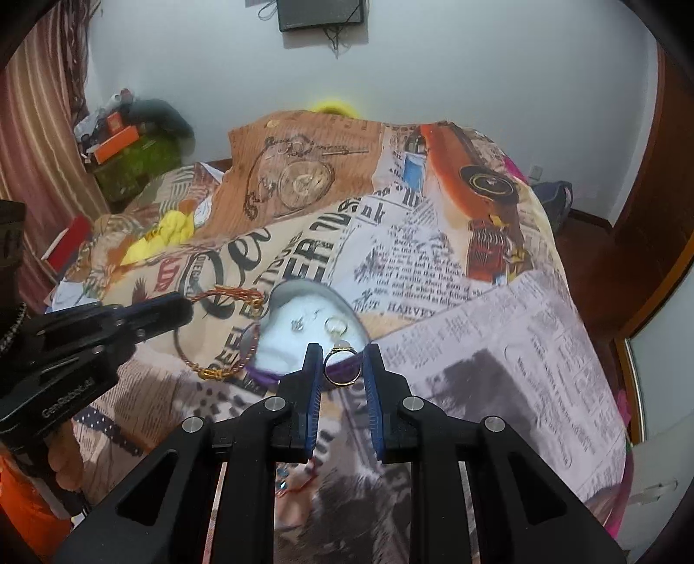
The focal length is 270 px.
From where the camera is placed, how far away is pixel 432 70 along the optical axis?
92.0 cm

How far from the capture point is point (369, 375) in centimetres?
9.8

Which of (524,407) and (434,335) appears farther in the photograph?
(434,335)

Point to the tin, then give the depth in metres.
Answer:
[299, 342], 0.211 metres

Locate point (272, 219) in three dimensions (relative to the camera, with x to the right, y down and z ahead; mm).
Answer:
(-135, -138, 529)

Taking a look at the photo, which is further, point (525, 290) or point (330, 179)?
point (330, 179)

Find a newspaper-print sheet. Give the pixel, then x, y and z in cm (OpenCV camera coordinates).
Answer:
(434, 269), at (10.6, -1.9, 28.3)

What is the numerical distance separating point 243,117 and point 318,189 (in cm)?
115.8

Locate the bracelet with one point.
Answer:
(217,332)

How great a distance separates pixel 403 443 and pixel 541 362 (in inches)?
8.32

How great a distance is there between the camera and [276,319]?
22.3 cm

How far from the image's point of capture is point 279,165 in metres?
0.55

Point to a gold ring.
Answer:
(342,368)

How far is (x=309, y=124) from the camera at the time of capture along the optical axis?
0.61 m

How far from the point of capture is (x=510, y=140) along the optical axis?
109.5cm

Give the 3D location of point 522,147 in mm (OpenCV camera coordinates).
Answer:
(1040, -788, 1099)

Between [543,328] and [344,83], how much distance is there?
1.37m

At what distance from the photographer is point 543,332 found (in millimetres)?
210

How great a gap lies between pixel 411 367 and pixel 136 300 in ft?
1.15

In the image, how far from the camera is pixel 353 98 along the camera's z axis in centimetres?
112.1

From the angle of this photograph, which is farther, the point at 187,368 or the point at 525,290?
the point at 525,290
